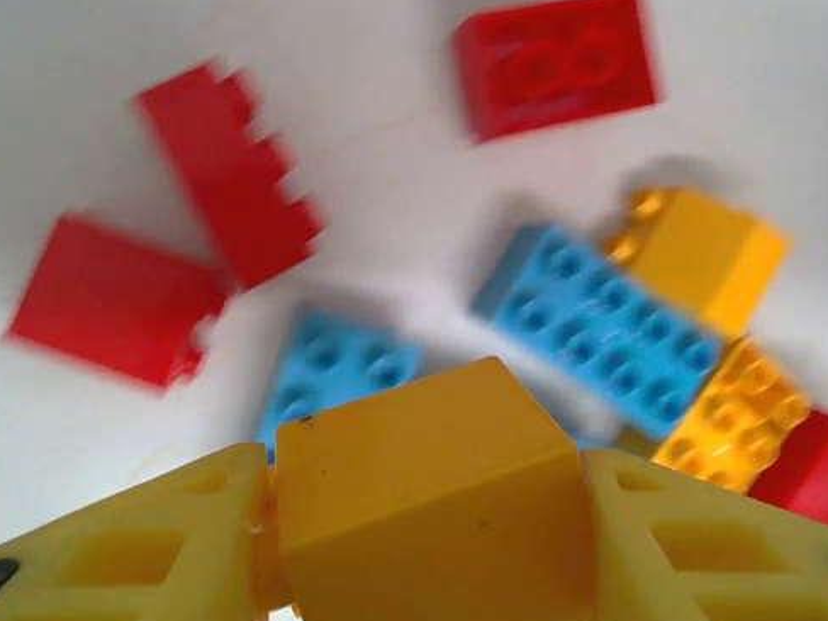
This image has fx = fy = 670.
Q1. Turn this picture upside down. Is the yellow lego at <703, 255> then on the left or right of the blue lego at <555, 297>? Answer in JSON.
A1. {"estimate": "left"}

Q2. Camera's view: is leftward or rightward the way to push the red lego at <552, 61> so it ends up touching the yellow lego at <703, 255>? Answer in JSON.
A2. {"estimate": "rightward"}

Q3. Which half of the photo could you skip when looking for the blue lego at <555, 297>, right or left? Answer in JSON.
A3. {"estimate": "left"}

